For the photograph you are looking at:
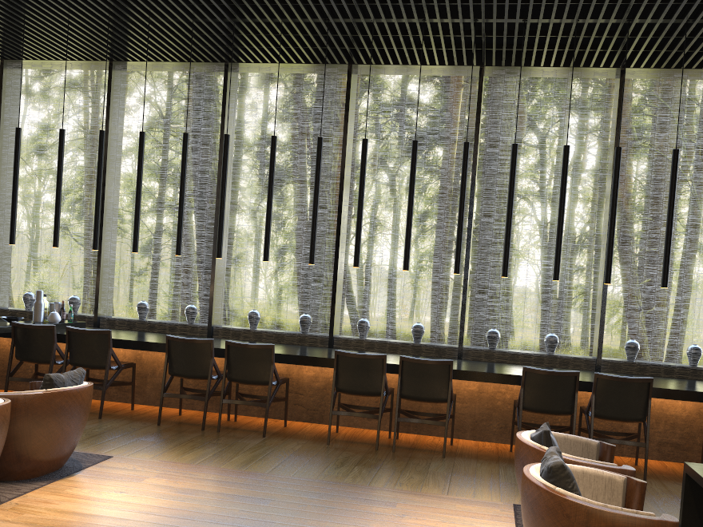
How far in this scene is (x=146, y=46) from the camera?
8.28 metres

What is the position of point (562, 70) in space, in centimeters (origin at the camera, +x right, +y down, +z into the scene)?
(233, -212, 793)

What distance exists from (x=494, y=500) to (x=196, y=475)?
206 centimetres

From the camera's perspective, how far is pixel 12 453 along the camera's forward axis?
14.3 ft

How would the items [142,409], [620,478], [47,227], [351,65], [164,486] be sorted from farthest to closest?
[47,227]
[351,65]
[142,409]
[164,486]
[620,478]

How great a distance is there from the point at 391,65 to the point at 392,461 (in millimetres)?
4650

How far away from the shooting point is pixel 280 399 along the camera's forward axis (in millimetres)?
6620

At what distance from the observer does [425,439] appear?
21.5 ft

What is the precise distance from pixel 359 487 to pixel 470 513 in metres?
0.82

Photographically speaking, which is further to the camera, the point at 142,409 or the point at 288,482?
the point at 142,409

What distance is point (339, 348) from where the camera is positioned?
824 cm

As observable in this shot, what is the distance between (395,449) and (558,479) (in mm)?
3107

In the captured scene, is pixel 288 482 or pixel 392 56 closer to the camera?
pixel 288 482

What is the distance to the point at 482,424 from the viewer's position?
6646 mm

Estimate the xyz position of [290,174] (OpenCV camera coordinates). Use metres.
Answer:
(-0.72, -1.04, 8.44)

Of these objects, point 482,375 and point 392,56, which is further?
point 392,56

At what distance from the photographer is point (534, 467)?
3.22 metres

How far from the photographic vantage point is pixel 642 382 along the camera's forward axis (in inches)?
223

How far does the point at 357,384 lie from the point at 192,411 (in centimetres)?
200

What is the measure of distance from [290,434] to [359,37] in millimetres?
4466

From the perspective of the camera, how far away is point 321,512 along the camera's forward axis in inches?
166

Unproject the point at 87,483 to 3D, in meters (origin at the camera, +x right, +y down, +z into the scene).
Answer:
(-1.70, 1.41, 4.48)

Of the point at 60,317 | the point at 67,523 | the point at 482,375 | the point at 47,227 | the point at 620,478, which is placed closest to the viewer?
the point at 620,478
